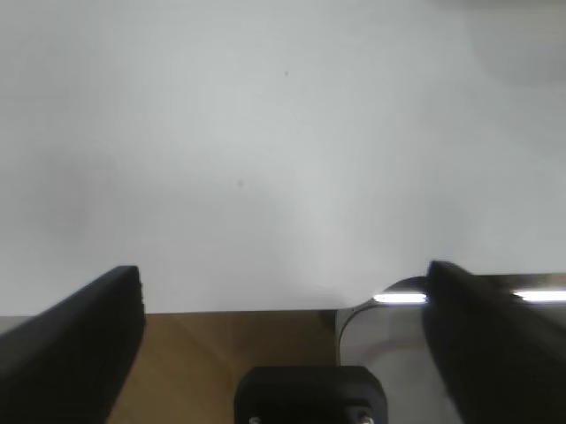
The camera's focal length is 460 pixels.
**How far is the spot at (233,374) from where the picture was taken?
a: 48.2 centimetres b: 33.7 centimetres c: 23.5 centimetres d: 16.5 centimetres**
b

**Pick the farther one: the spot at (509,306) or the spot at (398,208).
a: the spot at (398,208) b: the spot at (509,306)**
a

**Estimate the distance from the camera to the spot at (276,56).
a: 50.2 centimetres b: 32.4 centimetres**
b

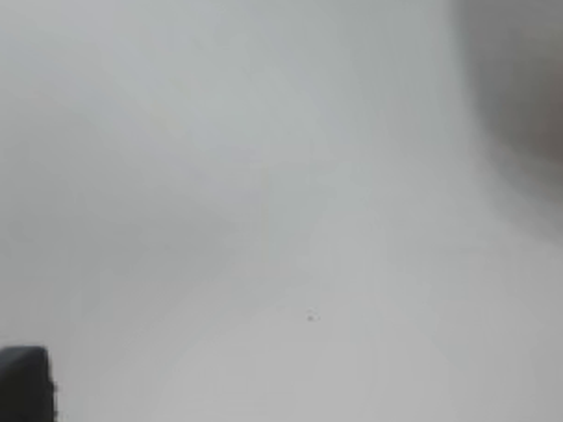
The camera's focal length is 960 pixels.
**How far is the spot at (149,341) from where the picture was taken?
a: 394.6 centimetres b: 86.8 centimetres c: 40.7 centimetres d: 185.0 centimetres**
c

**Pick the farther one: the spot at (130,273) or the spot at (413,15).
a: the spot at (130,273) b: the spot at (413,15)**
b

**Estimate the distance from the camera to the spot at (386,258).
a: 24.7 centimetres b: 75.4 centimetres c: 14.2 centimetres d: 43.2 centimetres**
d

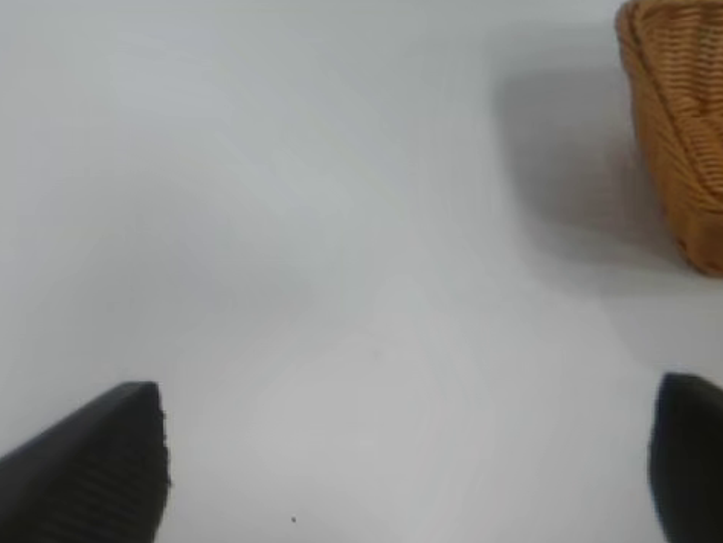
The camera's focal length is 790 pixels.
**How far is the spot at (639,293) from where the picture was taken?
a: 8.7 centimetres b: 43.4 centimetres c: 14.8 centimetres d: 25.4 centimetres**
b

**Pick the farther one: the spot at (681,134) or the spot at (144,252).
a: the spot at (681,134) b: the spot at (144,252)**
b

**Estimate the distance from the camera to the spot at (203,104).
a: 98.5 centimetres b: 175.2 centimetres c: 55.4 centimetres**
c

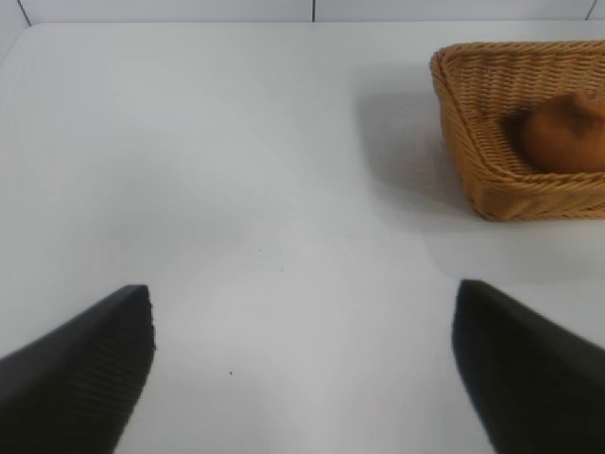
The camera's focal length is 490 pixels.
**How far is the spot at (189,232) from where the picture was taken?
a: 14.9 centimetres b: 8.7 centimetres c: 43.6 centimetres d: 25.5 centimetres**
c

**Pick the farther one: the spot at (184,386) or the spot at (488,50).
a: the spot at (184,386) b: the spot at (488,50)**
b

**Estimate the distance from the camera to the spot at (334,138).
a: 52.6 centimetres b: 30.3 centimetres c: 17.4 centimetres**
a

